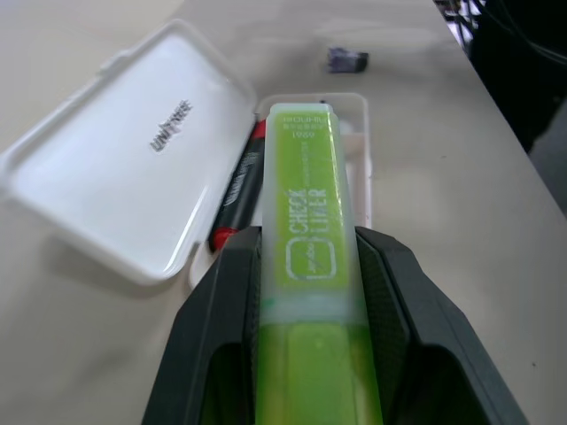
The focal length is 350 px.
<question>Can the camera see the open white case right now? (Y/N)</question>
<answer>Y</answer>
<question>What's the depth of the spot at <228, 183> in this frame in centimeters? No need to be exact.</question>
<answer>22 cm</answer>
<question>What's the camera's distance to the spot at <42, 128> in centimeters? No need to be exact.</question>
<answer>16 cm</answer>
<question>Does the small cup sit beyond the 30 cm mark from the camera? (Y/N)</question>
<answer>I can't spot any small cup.</answer>
